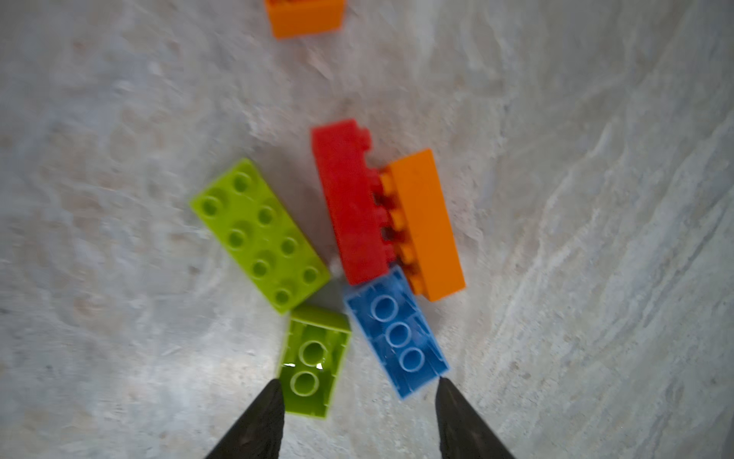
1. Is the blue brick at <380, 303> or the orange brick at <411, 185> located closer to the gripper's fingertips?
The blue brick
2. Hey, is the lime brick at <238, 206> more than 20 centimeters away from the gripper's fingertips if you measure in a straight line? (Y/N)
N
